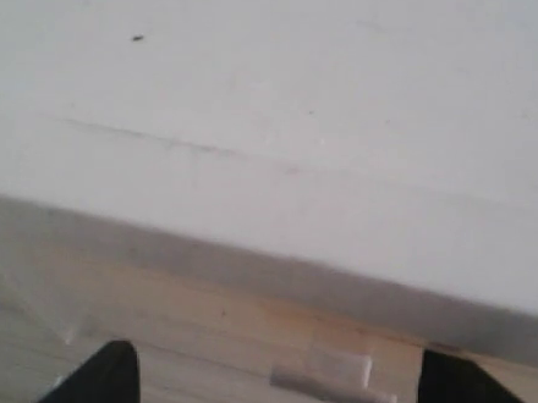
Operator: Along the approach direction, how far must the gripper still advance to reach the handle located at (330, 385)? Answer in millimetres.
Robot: 17 millimetres
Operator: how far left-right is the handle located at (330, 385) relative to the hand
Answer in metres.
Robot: right 0.011 metres
